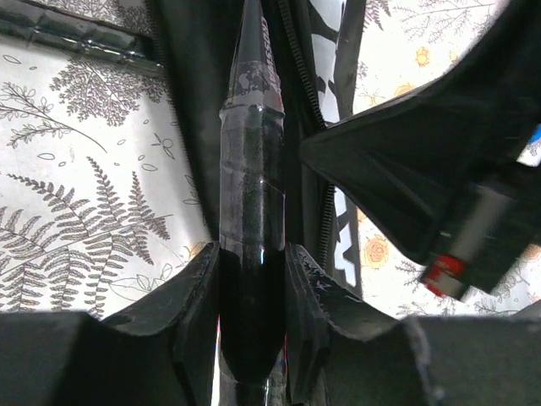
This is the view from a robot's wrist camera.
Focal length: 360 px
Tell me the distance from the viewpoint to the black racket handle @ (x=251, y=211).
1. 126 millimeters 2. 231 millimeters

1.

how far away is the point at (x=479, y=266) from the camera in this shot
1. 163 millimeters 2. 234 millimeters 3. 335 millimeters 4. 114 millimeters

4.

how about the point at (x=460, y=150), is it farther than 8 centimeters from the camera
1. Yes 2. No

1.

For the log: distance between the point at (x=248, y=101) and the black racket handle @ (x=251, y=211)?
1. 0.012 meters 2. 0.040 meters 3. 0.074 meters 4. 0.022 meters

2.

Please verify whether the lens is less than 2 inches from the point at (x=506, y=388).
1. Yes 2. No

1.

